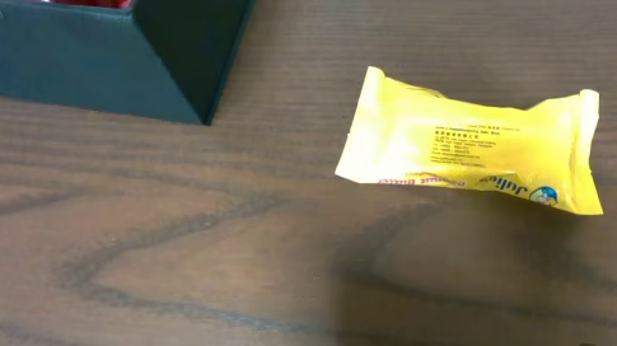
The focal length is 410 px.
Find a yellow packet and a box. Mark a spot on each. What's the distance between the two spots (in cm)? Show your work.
Yellow packet: pixel (429, 140), depth ≈ 20.2 cm
Box: pixel (138, 61), depth ≈ 18.5 cm
Offset in the image plane ≈ 13.8 cm
Depth offset = 20.2 − 18.5 = 1.7 cm
Total distance = √(offset in the image plane² + depth offset²) = √(13.8² + 1.7²) = 13.9 cm
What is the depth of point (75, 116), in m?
0.238
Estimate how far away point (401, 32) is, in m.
0.252
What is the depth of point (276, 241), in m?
0.210
